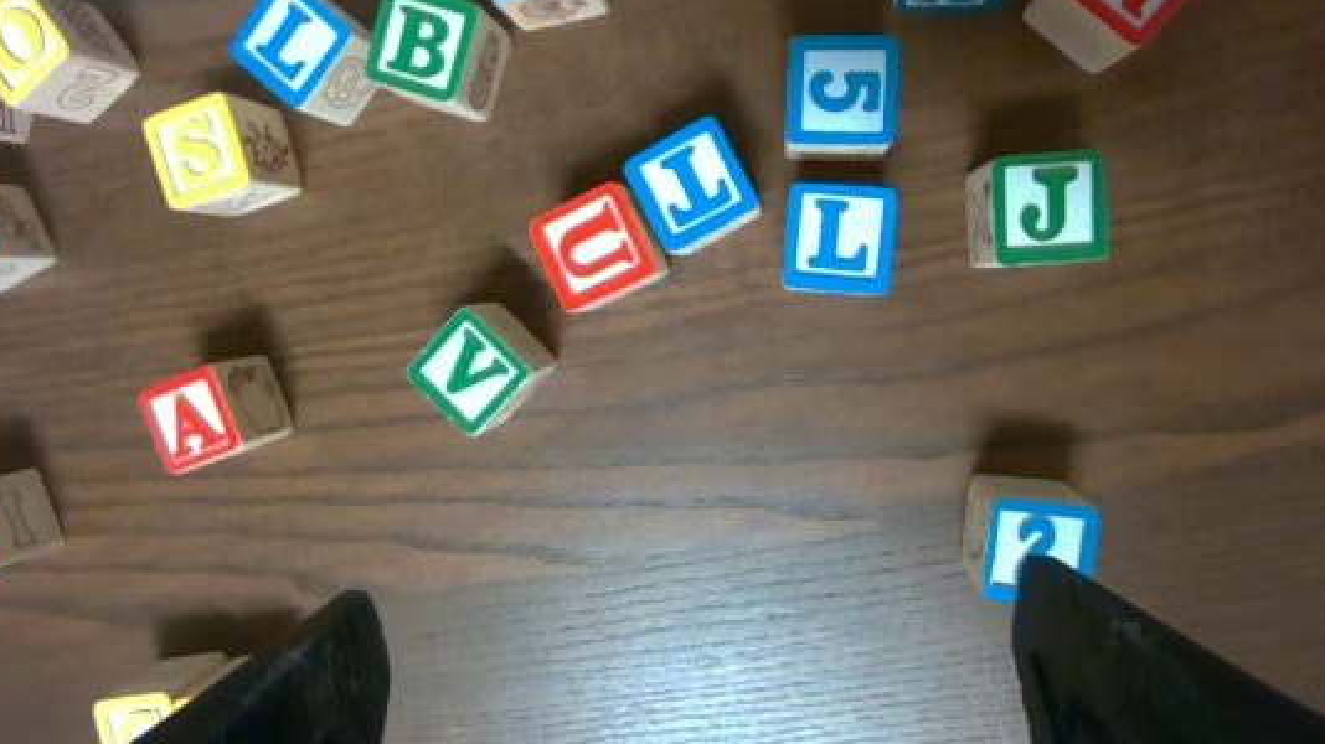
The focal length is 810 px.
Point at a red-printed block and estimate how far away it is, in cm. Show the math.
Location: (594, 241)
Endpoints: (549, 272), (644, 225)
Apparent size = sqrt((644 - 549)^2 + (272 - 225)^2) = 106 px
True size ≈ 3.2 cm
Depth = focal length * true size / apparent size = 810 * 3.2 / 106 = 24.5 cm
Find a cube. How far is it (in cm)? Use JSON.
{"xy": [219, 145], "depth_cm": 24.8}
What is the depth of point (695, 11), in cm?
25.5
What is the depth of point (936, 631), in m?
0.263
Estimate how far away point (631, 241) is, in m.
0.234
